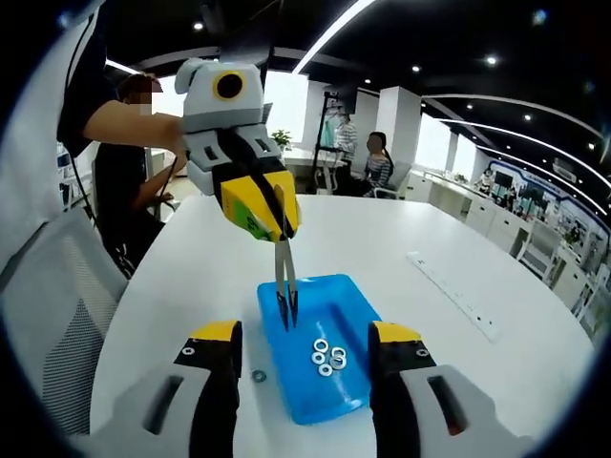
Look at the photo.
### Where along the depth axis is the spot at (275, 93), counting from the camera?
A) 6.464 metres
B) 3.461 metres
B

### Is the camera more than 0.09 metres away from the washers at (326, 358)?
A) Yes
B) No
A

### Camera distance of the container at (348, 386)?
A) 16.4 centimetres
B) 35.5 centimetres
A

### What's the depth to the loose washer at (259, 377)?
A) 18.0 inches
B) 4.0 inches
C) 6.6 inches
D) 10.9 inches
C

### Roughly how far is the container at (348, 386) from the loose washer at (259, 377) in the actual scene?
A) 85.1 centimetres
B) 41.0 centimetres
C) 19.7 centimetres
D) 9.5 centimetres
D

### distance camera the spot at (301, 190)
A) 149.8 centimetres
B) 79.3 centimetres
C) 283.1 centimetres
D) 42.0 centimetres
C

